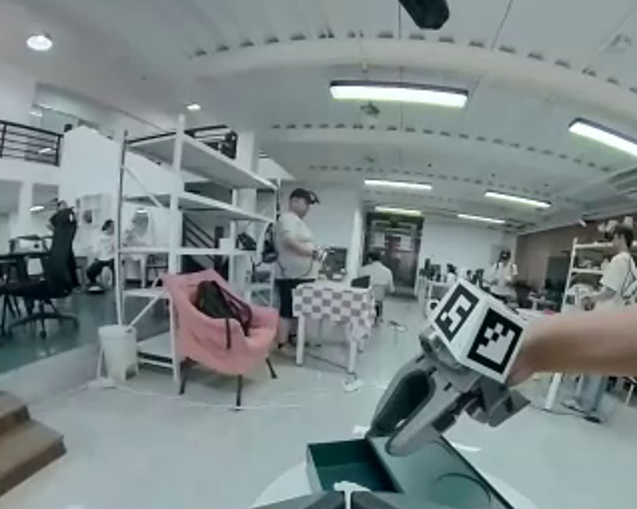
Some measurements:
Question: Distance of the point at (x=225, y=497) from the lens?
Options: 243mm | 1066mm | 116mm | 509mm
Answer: 1066mm

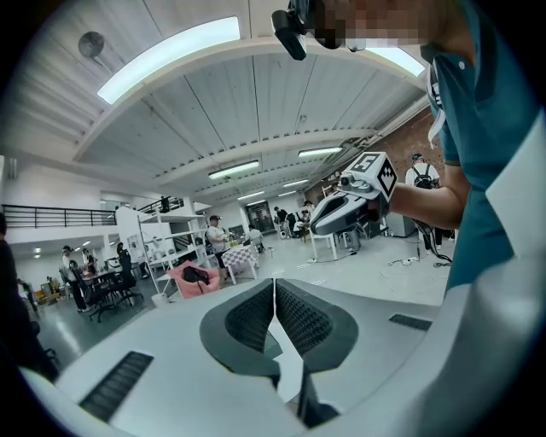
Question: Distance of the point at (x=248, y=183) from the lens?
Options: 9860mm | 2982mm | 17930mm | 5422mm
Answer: 5422mm

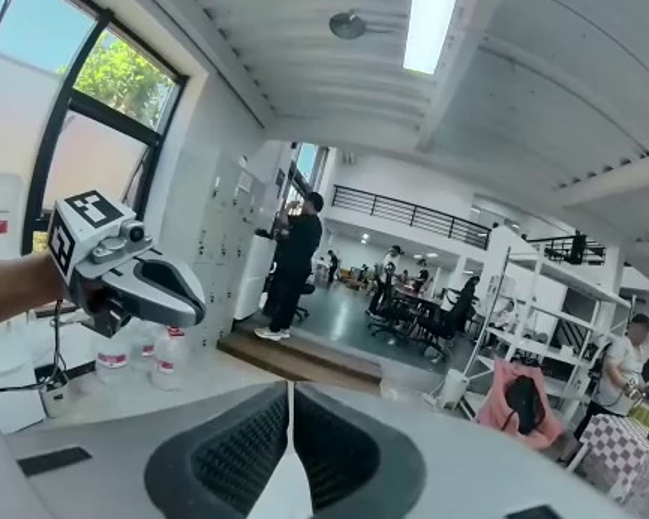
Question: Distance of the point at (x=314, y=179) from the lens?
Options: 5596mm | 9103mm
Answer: 5596mm

